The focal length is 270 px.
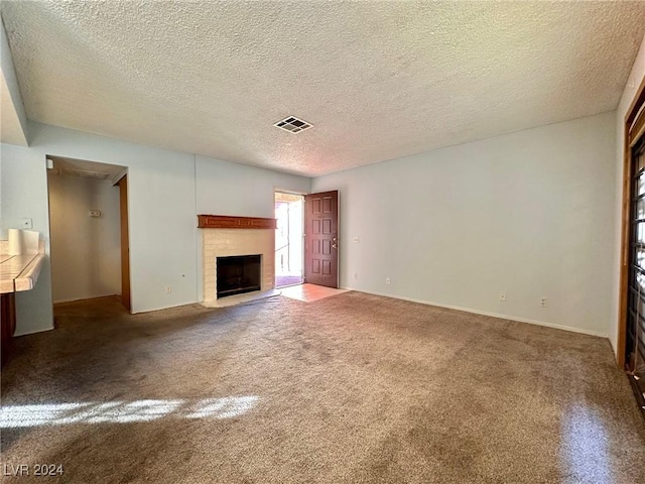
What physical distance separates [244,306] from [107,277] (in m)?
2.91

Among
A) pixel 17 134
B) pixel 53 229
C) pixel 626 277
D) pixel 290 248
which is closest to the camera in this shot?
pixel 626 277

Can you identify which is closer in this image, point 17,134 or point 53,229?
point 17,134

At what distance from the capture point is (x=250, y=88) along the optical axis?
2.49 metres

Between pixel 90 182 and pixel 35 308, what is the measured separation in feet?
8.71

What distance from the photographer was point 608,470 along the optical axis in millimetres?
1348

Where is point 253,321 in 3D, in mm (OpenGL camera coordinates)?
(-939, -1076, -3699)

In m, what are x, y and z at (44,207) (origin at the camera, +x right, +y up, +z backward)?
(-3.39, 0.43, -3.33)

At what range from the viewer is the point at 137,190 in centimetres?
403

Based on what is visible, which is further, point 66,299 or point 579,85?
point 66,299

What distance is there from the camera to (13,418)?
171cm

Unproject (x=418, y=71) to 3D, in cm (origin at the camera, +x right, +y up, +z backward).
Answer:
(79, 141, -224)

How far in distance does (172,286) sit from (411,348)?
12.2 feet

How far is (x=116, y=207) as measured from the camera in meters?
5.26

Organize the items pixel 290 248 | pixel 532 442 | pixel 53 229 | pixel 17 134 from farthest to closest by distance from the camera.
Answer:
1. pixel 290 248
2. pixel 53 229
3. pixel 17 134
4. pixel 532 442

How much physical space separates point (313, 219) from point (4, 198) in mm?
4732

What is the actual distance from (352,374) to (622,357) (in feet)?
7.87

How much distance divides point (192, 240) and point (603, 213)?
561cm

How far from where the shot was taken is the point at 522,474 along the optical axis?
1.32m

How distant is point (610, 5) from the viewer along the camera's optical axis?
5.30 ft

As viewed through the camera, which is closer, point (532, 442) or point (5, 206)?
point (532, 442)

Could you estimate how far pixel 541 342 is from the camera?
294 cm

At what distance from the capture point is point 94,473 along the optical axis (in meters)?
1.32
